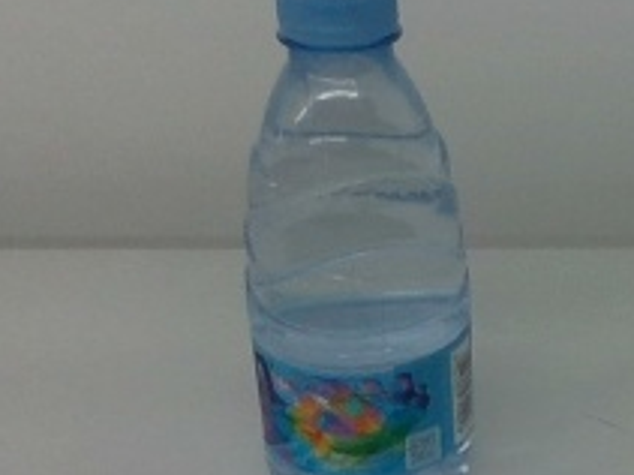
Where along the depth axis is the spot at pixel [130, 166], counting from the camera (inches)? 25.7
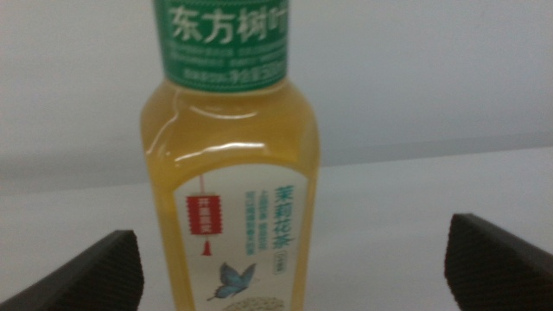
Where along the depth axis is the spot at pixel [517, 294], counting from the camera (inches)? 3.4
